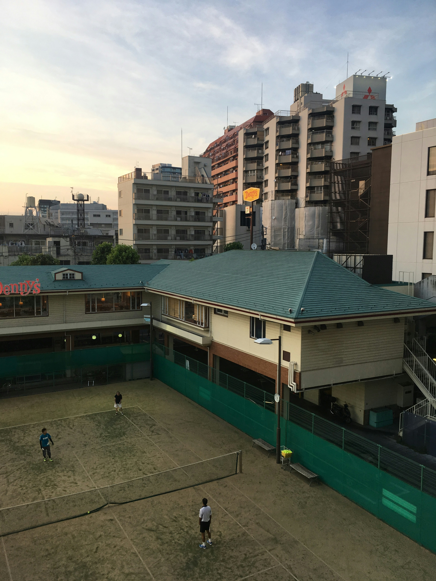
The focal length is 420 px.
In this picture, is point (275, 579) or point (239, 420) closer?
point (275, 579)

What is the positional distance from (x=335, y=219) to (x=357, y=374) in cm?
4390

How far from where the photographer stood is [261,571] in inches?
489

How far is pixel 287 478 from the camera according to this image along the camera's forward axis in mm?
18016

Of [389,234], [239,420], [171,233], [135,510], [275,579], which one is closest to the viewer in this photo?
[275,579]

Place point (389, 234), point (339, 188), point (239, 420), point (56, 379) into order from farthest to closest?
point (339, 188)
point (389, 234)
point (56, 379)
point (239, 420)

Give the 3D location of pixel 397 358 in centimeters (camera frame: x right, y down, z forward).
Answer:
(1013, 384, 2344)

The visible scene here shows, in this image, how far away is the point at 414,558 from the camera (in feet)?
42.5

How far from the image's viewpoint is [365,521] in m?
15.0

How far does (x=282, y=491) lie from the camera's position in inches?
666

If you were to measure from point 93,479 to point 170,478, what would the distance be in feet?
10.9

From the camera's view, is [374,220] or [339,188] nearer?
[374,220]

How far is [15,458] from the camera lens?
19812mm

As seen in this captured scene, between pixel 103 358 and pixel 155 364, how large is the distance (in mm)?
4115

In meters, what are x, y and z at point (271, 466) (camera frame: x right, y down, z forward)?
(2.44, 8.04, 18.98)

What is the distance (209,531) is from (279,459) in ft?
21.2

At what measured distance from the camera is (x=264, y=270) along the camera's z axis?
1036 inches

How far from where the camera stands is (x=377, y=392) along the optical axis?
24.4 meters

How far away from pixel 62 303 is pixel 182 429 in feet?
52.6

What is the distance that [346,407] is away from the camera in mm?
24859

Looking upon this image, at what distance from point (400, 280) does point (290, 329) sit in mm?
26262

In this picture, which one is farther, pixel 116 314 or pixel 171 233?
pixel 171 233

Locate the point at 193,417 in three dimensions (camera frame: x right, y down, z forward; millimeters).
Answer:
(-1482, 7699, 25188)
